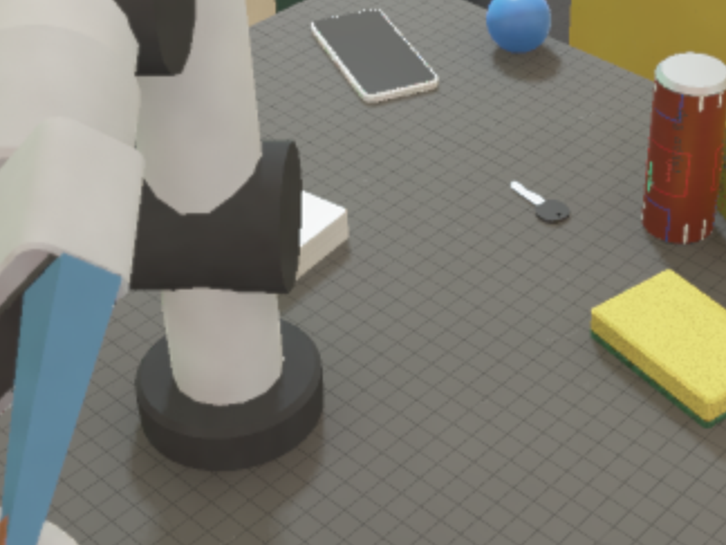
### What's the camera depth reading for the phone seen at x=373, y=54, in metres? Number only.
1.215

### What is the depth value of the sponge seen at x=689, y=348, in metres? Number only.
0.884

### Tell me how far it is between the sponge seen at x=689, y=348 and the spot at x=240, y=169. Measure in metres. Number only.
0.317

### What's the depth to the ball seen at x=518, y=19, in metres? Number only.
1.187

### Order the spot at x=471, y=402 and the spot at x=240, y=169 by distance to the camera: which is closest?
spot at x=240, y=169

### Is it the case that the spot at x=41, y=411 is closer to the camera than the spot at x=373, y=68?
yes

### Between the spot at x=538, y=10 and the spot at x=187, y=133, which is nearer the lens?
spot at x=187, y=133

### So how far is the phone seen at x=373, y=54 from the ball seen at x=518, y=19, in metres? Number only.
0.130

